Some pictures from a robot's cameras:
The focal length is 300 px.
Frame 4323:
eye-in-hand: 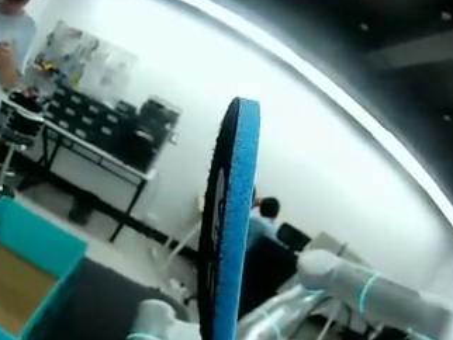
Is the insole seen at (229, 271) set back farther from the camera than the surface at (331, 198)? no
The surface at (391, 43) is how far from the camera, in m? 2.23
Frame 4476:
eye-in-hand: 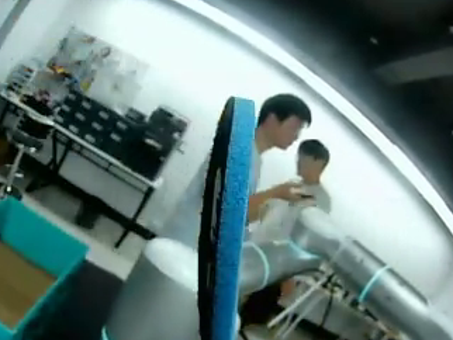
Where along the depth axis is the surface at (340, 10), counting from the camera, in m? 2.61
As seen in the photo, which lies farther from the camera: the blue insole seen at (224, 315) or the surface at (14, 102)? surface at (14, 102)
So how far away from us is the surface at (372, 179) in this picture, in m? 3.42
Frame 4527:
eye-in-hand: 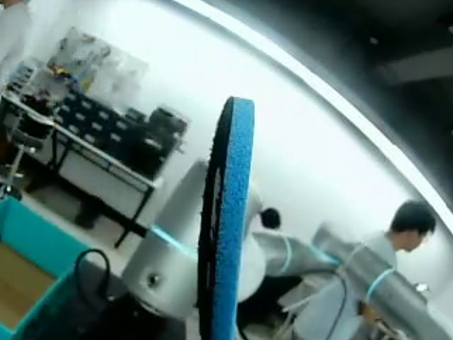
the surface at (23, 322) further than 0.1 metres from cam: yes
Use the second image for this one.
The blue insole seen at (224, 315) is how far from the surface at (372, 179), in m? 3.80
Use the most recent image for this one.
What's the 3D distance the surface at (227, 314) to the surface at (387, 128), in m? 3.33
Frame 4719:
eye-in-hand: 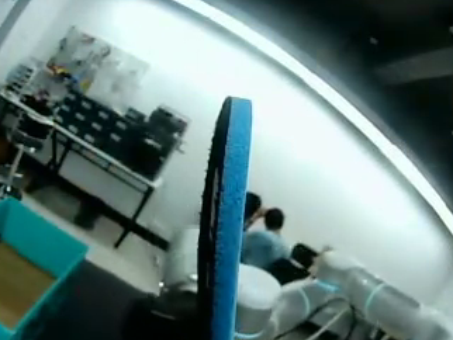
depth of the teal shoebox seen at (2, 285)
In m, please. 0.54
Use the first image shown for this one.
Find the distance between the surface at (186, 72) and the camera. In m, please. 3.07
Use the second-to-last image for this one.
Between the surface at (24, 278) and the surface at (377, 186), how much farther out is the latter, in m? 2.82
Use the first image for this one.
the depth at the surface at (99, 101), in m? 2.62
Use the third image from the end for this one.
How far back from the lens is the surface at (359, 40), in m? 2.86
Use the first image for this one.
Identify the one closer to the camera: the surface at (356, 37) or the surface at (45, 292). surface at (45, 292)
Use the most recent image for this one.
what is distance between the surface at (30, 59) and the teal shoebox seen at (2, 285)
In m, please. 3.31
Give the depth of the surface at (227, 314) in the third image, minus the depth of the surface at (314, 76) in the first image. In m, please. -2.77
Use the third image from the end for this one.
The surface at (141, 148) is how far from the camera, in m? 2.75
